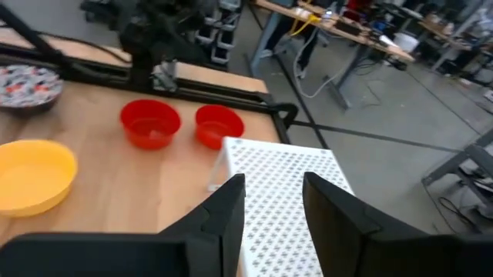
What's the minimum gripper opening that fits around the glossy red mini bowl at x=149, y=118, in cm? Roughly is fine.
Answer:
11 centimetres
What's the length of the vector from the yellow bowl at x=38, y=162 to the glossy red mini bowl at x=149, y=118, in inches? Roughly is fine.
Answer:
8 inches
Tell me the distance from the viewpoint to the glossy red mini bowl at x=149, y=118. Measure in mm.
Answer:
550 millimetres
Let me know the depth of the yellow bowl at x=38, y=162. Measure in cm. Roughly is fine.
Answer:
39 centimetres
